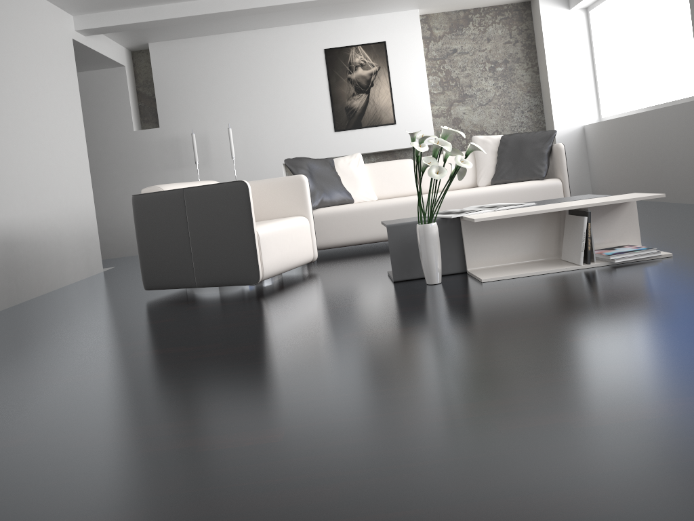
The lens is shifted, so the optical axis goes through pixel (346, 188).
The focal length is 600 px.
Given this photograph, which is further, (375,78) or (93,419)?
(375,78)

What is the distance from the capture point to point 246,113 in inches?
282

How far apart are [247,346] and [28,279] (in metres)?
2.92

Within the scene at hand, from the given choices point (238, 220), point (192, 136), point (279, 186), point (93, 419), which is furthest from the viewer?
point (192, 136)

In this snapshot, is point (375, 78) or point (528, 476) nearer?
point (528, 476)

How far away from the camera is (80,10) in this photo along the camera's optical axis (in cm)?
568

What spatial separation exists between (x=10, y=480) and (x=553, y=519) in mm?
1182

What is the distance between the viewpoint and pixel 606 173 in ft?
22.1

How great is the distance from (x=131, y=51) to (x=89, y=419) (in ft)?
21.2

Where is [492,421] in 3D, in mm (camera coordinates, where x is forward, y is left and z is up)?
(1354, -330, -528)

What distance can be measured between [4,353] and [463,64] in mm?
6066

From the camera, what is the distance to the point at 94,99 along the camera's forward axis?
715 centimetres

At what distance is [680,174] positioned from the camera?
5.27 metres

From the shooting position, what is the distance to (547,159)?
4.90m

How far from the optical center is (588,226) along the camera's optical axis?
295cm

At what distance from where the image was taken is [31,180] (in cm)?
466

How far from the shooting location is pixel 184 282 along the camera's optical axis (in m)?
3.65

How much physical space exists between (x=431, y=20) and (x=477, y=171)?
9.42 ft

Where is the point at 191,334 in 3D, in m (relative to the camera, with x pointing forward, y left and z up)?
(2.62, 0.68, -0.64)

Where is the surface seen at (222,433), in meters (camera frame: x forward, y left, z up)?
(1.48, 0.31, -0.61)

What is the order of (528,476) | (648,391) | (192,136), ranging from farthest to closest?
(192,136) > (648,391) > (528,476)

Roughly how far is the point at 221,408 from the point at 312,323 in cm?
90

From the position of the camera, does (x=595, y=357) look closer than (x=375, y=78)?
Yes
